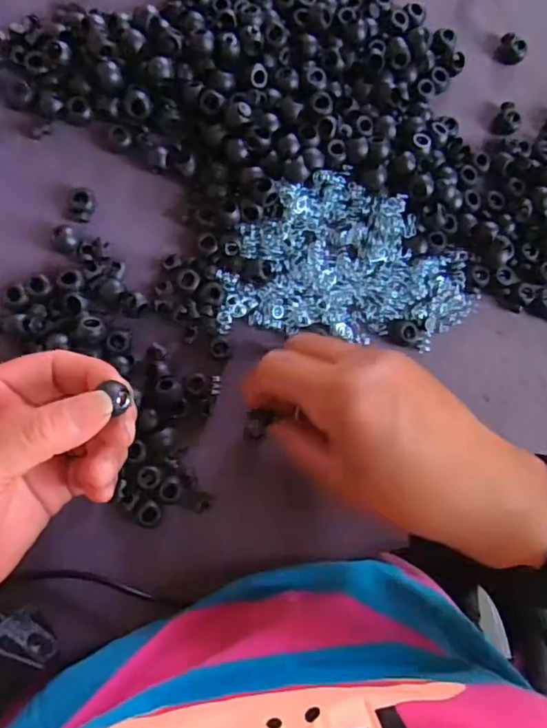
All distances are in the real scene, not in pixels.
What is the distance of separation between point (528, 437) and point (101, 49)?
0.342 metres

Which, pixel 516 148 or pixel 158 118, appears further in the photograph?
pixel 516 148

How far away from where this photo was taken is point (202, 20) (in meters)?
0.322

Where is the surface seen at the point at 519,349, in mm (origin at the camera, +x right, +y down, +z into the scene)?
(160, -10, 357)

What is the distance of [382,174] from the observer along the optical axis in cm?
32.3

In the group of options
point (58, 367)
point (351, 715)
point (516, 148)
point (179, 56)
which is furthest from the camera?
point (516, 148)

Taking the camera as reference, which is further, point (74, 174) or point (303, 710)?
point (74, 174)

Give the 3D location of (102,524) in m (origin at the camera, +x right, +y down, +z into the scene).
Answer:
(-0.093, 0.088, 0.301)

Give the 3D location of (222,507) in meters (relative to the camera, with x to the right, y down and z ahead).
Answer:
(-0.029, 0.083, 0.316)

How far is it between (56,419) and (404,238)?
0.734 feet

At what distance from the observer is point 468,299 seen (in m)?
0.342

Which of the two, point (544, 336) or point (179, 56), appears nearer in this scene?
point (179, 56)

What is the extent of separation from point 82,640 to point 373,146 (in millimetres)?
317

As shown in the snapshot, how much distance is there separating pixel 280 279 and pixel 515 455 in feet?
0.519

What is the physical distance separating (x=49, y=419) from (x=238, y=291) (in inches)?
5.46

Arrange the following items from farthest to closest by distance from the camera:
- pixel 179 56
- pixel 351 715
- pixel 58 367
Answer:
1. pixel 179 56
2. pixel 58 367
3. pixel 351 715

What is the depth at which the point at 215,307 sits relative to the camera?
0.315m

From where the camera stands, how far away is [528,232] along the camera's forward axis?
350 millimetres

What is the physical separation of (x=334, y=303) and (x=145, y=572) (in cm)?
18.7

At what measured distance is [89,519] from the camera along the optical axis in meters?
0.298

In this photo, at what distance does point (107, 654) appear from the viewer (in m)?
0.286

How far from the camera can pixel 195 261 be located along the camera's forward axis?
31.7 cm

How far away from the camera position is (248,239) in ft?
1.046
